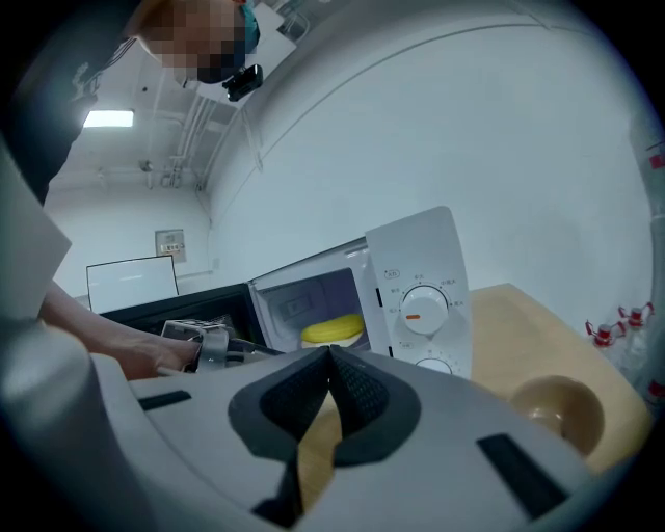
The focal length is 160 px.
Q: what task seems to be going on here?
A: using a gripper at a microwave
Q: Depth difference? point (468, 188) vs. point (450, 303).
A: Roughly 341 millimetres
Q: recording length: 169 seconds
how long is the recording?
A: 169 seconds
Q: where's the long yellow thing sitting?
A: it's inside the open microwave.
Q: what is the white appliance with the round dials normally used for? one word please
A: heating
Q: Give me the depth of the control panel seen at (421, 308).
A: Roughly 112 millimetres
Q: Report the depth value at point (260, 316).
A: Roughly 353 millimetres
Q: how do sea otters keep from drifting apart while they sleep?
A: they often wrap themselves in kelp or hold paws with each other.
